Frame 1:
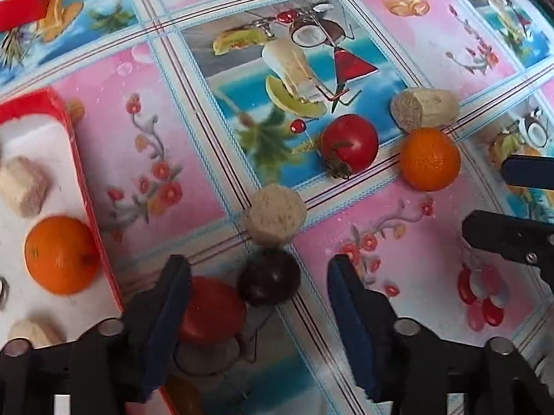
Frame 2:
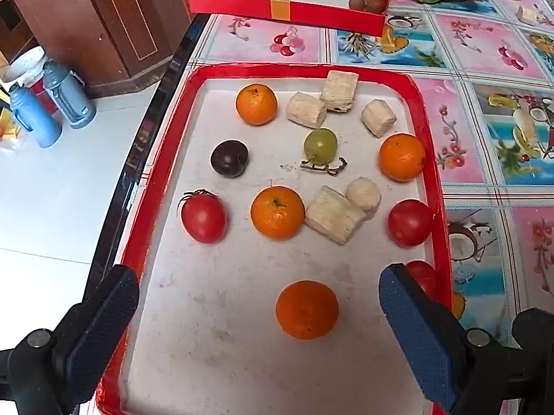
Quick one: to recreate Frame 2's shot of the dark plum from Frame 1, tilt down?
yes
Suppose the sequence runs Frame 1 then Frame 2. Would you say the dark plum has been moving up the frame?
yes
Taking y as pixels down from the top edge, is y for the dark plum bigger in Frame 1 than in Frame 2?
yes
